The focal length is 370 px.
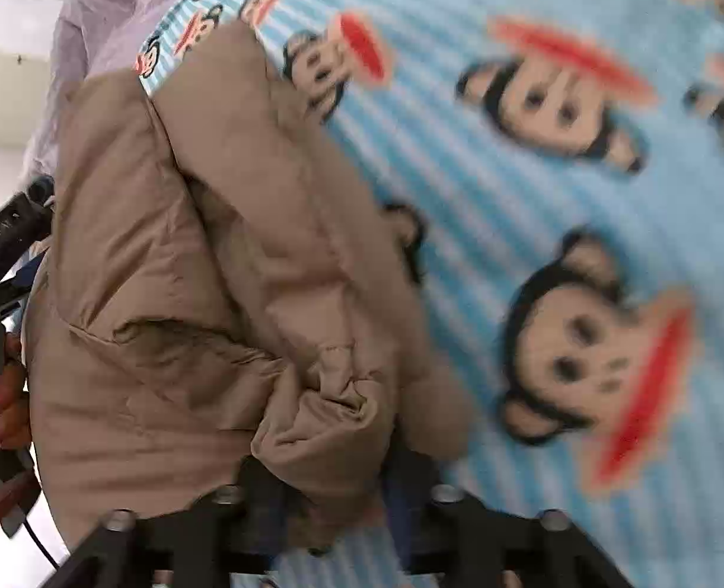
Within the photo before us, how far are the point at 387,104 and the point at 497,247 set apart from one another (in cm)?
9.1

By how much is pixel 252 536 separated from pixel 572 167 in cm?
15.6

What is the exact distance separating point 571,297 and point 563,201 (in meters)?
0.037

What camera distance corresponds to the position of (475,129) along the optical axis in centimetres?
14.1

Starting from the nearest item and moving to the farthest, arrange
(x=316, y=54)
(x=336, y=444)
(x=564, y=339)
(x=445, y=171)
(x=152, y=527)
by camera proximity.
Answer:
(x=152, y=527), (x=336, y=444), (x=564, y=339), (x=445, y=171), (x=316, y=54)

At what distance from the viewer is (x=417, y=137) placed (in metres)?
0.155

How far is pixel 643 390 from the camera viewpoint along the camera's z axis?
0.314 ft

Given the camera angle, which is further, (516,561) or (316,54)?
(316,54)

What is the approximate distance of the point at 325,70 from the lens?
189mm

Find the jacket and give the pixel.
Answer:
(155, 261)

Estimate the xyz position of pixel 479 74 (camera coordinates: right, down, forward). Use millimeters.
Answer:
(55, -102, 141)

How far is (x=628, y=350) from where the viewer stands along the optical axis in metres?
0.101

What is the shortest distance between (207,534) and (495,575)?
0.188 feet

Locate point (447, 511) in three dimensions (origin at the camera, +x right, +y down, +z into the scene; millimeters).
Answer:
(20, 47, 68)

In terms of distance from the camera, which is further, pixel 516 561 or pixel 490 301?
pixel 490 301

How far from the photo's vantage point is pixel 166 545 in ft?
0.177

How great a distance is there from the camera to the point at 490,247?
0.135 metres

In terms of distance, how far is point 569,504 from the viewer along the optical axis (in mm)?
102
